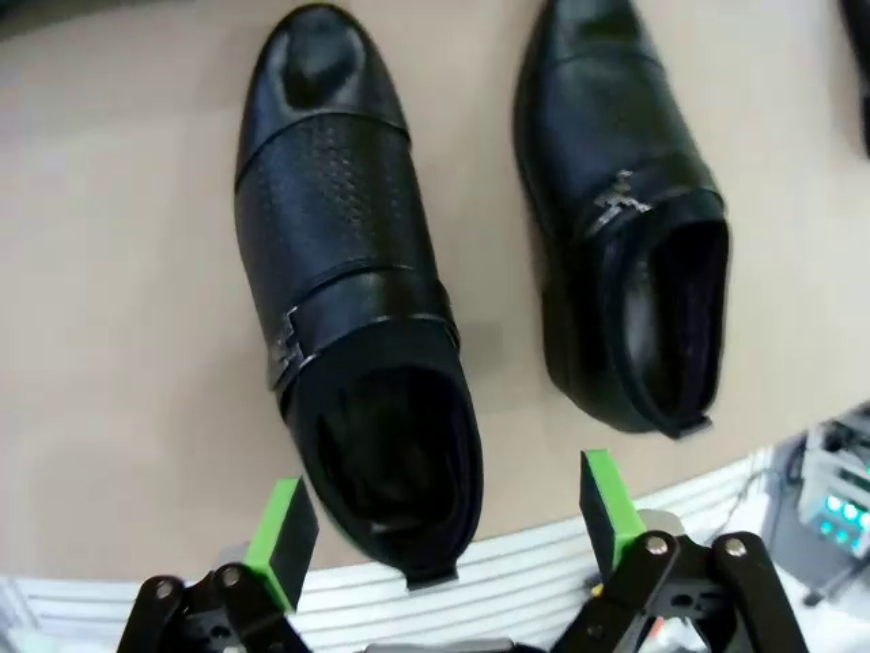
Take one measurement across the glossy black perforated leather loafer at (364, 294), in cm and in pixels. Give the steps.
Real size ≈ 7.8 cm
Endpoints: (260, 320), (438, 276)
Size in pixels = √((438 - 260)² + (320 - 276)²) = 183 px
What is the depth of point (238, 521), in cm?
26.6
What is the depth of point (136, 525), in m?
0.248
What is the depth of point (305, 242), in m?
0.188
